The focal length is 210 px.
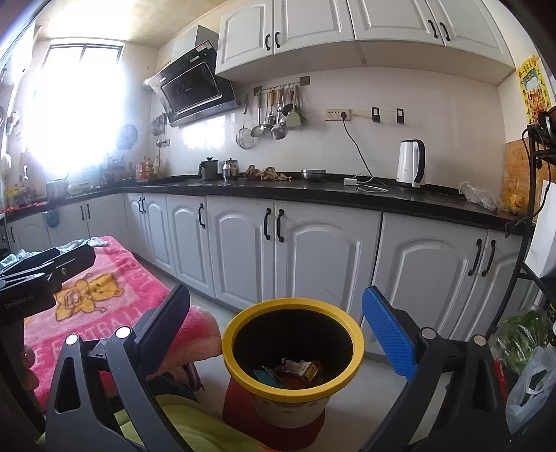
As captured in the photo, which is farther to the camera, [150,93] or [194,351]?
[150,93]

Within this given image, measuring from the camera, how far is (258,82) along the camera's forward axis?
50.68 inches

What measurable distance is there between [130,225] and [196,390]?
161.5 centimetres

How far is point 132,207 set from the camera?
1548mm

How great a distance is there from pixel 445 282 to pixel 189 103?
6.807 feet

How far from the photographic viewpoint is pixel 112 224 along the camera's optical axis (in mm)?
1530

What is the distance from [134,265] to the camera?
521 mm

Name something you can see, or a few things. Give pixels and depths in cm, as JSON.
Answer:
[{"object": "yellow-rimmed bin", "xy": [292, 342], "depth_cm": 50.3}]

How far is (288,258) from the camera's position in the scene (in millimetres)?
840

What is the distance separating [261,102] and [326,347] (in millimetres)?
1486

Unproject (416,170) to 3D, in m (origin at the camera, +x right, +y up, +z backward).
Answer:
(0.629, 0.265, -0.779)

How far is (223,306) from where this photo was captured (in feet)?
4.00

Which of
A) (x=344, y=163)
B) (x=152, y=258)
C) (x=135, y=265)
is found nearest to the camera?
(x=135, y=265)

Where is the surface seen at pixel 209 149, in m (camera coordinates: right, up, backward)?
(-0.572, 0.684, -1.670)

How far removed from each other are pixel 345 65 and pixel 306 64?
0.24 m

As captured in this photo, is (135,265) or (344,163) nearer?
(135,265)

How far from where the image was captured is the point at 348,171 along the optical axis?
1.16 m

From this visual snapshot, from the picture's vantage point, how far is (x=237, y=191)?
34.41 inches
